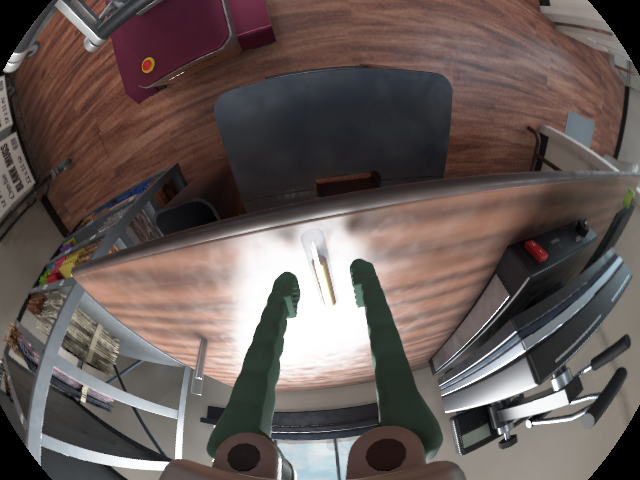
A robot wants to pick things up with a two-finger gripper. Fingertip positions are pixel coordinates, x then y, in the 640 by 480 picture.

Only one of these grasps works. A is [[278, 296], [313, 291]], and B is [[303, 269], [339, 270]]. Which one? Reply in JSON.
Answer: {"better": "B", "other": "misses"}

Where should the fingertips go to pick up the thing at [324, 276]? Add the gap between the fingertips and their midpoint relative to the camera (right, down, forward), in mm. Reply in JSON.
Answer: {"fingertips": [[307, 281], [342, 275]], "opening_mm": 35, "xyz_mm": [5, 37, 208]}

